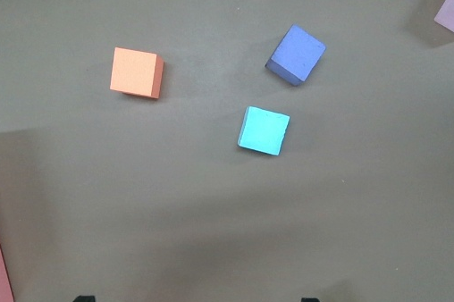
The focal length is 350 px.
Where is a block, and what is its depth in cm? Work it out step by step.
Position in the image: (299, 50)
Opposite edges: (279, 44), (313, 67)
Size in pixels = sqrt((313 - 279)^2 + (67 - 44)^2) = 41 px
Physical size ≈ 5.7 cm
Depth = focal length * physical size / size in pixels = 350 * 5.7 / 41 = 48.7 cm
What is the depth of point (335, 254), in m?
0.592
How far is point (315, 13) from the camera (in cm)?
53.7
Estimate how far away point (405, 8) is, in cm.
53.7
